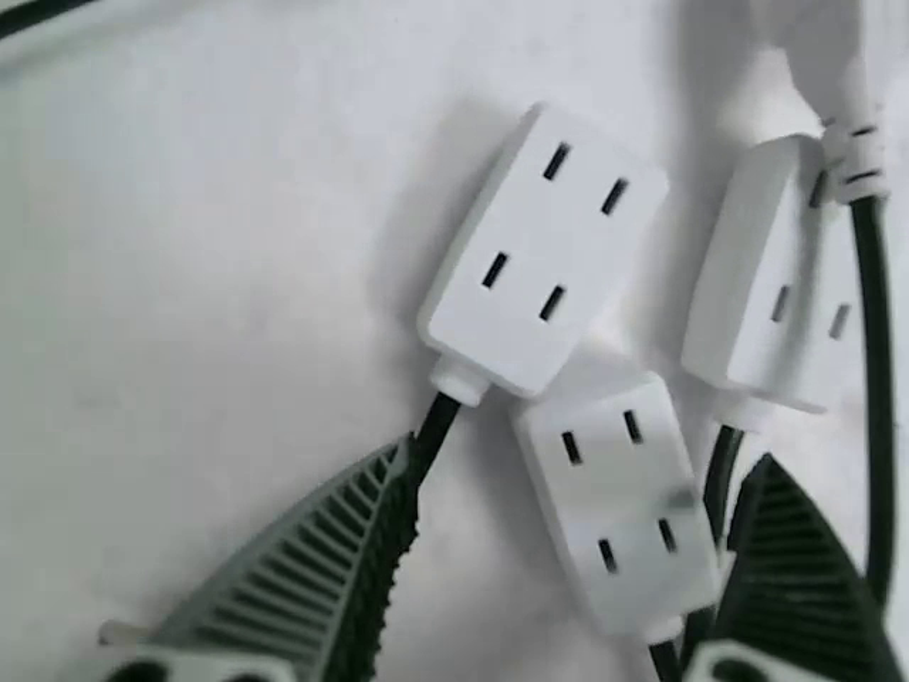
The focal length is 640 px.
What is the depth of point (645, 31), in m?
0.121
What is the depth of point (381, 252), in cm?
12.1
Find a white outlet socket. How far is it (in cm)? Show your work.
Pixel: (547, 249)
Edges: (461, 402), (605, 137)
Size in the image = sqrt((605 - 461)**2 + (402 - 137)**2) = 302 px
Actual size ~ 5.2 cm
Depth = focal length * actual size / size in the image = 640 * 5.2 / 302 = 11.0 cm
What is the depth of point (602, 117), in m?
0.124
